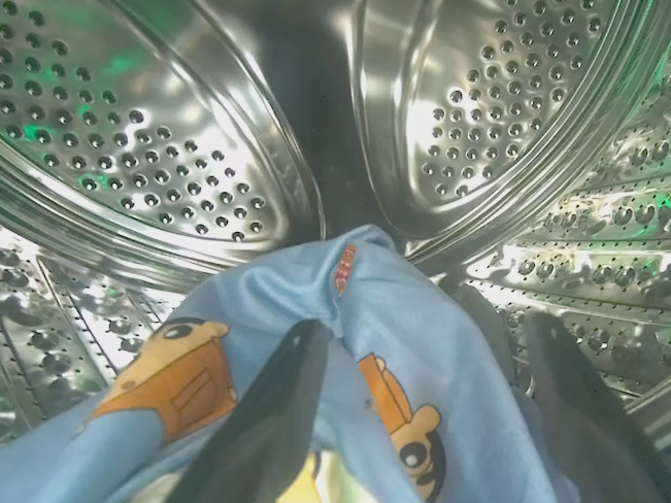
### How far off is the point at [312, 290] from whoever took this picture (mm)?
Its depth is about 178 millimeters.

### How far away does the point at [168, 110] sit from the point where this was shot (mm)?
The point at [168, 110] sits about 358 millimeters away.

### Has the point at [175, 13] got more than 200 millimeters of space between it and the camera?
Yes

### What's the distance from my viewpoint to the point at [299, 267] (mm)?
Roughly 187 millimeters from the viewpoint.

### distance from camera to the point at [433, 0] (mm)?
It's roughly 312 millimeters from the lens.

### Which one is closer to the lens, the point at [179, 359] or the point at [445, 32], in this image?
Should be the point at [179, 359].

### Let me check the distance from the point at [175, 13] to the point at [312, 290]. Report lengths in mm.
They're about 232 millimeters apart.

